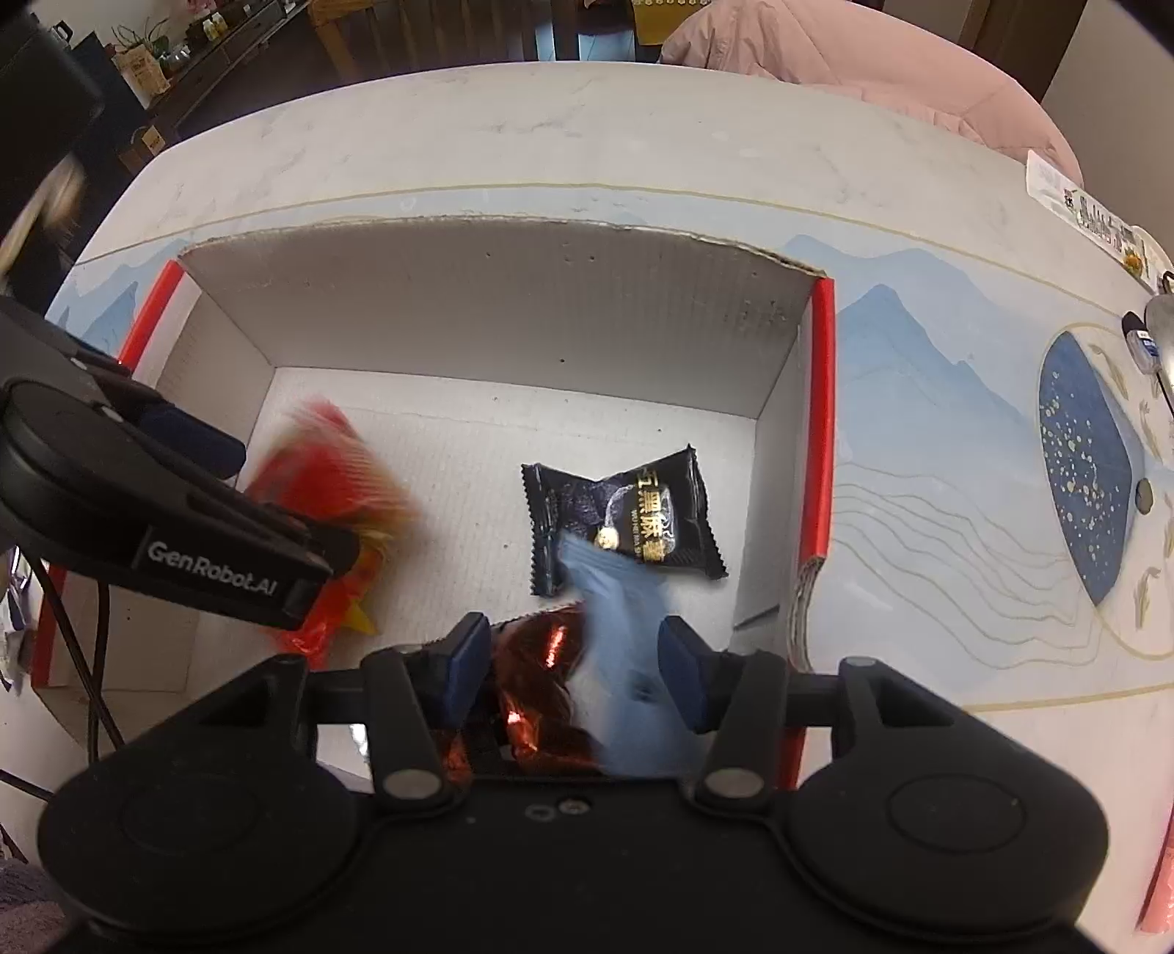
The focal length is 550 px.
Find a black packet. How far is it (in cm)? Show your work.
Position in the image: (650, 511)
Endpoints: (533, 530), (707, 512)
Size in pixels = √((707 - 533)² + (530 - 512)²) = 175 px
Actual size ≈ 7.2 cm
Depth = focal length · actual size / size in pixels = 550 · 7.2 / 175 = 22.6 cm
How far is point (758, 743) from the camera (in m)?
0.065
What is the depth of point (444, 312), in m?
0.218
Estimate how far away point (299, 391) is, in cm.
27.9
